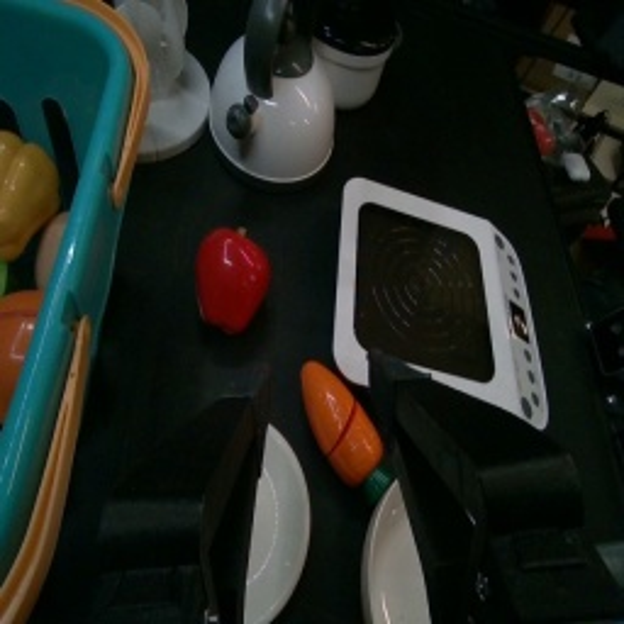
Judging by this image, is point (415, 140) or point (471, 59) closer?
point (415, 140)

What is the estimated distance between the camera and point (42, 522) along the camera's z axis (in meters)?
0.11

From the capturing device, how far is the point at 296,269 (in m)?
0.32

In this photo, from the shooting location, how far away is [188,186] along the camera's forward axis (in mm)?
330

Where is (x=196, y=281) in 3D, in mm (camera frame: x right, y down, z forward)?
(-81, -17, 265)

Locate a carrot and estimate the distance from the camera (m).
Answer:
[340, 420], 0.243 m

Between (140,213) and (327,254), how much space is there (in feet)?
0.51

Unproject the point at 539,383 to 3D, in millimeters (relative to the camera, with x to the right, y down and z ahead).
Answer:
(178, 41, 297)

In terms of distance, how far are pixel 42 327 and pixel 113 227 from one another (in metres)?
0.06

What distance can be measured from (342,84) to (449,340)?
9.22 inches

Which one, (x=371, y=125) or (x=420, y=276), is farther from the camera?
(x=371, y=125)

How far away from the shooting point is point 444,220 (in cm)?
34.2

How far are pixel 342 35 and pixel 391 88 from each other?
0.10 meters

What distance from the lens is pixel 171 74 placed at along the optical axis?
1.154 ft

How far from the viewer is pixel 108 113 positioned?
7.00 inches

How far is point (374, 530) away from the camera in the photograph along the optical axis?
0.715ft

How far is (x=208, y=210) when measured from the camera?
323 mm

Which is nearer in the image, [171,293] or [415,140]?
[171,293]
